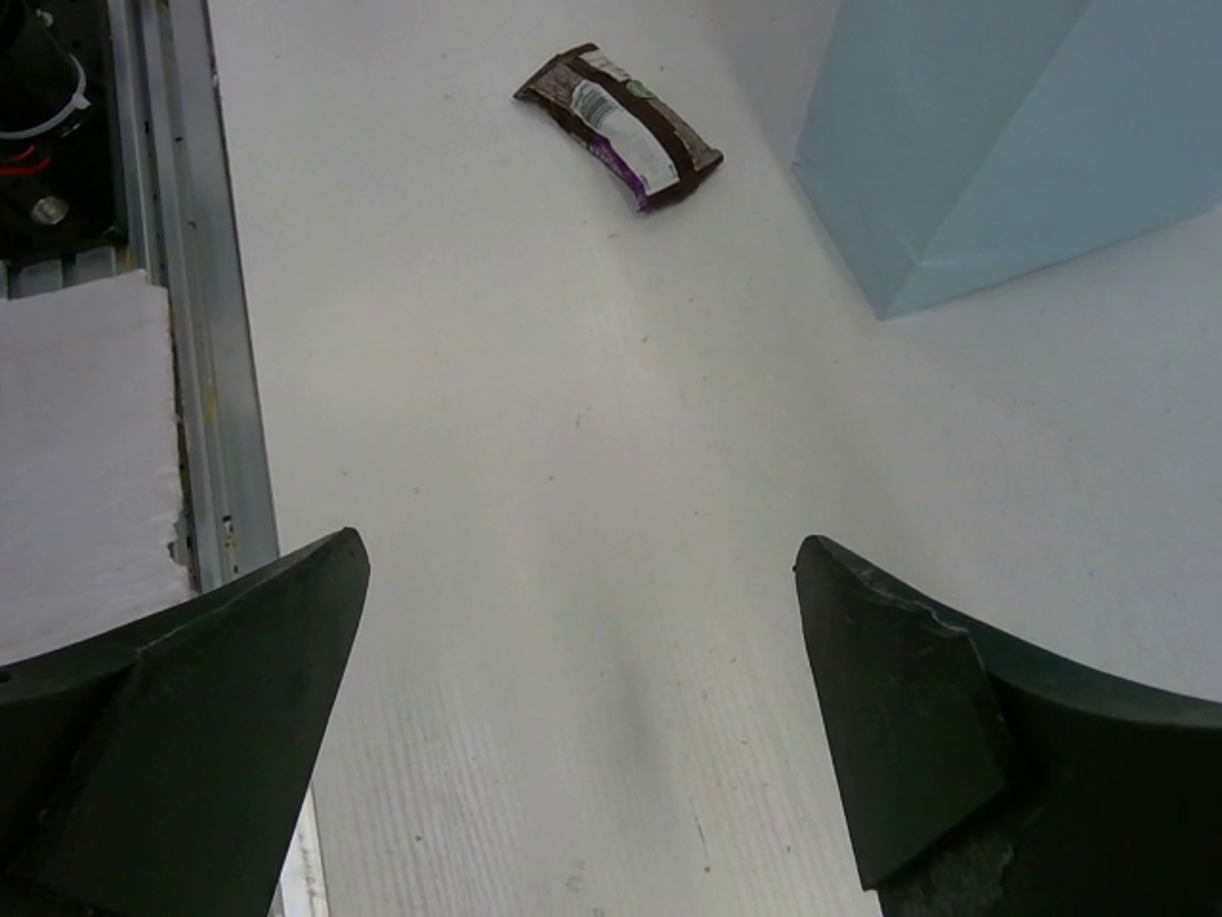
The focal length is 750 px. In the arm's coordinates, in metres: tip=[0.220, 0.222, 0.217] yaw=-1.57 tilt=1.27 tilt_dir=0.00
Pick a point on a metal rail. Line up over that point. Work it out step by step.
Metal rail: pixel (182, 287)
Going straight down, the gripper lands at: (594, 674)
Gap right in the picture ≈ -0.235 m
Gap up in the picture ≈ 0.208 m
Picture right, in the arm's axes = (cos(yaw), sin(yaw)) = (cos(-1.57), sin(-1.57)) = (0.001, -1.000)
Picture up, in the arm's axes = (-sin(yaw), cos(yaw)) = (1.000, 0.001)
Move = gap right · picture right + gap up · picture up = -0.235 · (0.001, -1.000) + 0.208 · (1.000, 0.001) = (0.208, 0.235) m
Goal = tip + move = (0.220, 0.222) + (0.208, 0.235) = (0.428, 0.457) m
Distance to move = √(0.208² + 0.235²) = 0.314 m
Already lined up (within 0.02 m)? 0.314 ≥ 0.02, so no
